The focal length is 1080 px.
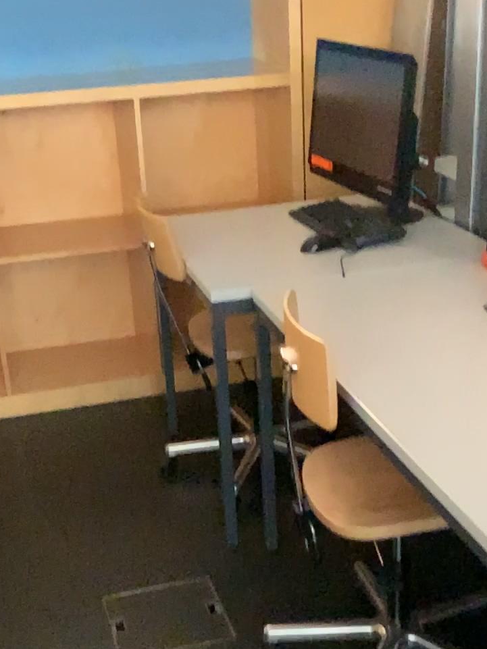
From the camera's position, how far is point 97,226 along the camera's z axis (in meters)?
3.88

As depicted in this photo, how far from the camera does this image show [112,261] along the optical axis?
414 cm

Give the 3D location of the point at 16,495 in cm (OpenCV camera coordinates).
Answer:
(-69, 51, 322)

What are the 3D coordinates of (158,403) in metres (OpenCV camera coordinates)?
(-0.30, 0.28, 3.74)

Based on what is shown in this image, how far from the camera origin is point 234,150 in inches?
160

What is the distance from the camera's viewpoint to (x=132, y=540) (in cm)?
296

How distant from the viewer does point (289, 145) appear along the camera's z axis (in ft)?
12.7

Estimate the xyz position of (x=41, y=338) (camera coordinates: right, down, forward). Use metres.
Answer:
(-0.77, 0.05, 4.13)

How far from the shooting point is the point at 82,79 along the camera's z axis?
3.91 metres

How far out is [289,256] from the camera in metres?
2.91

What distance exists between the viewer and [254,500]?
2823 millimetres

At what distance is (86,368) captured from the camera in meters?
4.02

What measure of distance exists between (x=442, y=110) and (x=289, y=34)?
1.87 ft
